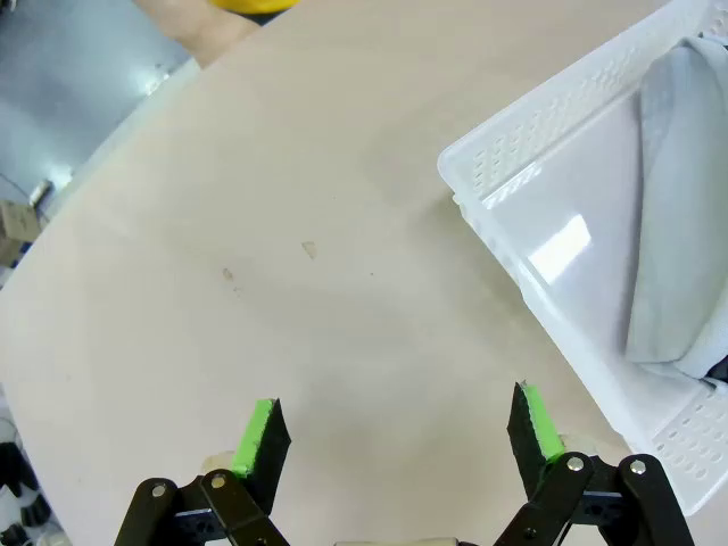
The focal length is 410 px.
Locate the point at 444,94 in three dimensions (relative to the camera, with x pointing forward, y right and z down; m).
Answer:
(0.256, 0.053, -0.124)

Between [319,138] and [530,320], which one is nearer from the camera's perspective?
[530,320]

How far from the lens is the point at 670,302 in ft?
0.659

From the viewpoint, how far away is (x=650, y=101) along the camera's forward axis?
218 millimetres

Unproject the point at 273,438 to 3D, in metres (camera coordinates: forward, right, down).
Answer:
(0.122, -0.029, 0.050)

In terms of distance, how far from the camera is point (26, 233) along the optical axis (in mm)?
1341

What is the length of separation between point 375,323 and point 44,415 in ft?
1.064

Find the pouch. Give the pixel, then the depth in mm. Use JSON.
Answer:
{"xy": [683, 205], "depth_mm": 205}

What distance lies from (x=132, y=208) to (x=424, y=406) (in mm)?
262

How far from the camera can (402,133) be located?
257 millimetres

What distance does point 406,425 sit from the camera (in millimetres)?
235

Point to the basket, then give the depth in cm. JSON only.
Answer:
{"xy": [535, 149], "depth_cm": 22.3}

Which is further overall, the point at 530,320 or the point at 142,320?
the point at 142,320

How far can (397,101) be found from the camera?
26.1cm

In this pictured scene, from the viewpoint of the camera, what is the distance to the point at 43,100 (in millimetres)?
1142

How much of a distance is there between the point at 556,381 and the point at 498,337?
45mm

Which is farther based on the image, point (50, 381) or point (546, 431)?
point (50, 381)

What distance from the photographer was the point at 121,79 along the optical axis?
4.411 ft

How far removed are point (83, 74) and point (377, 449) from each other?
171.3cm
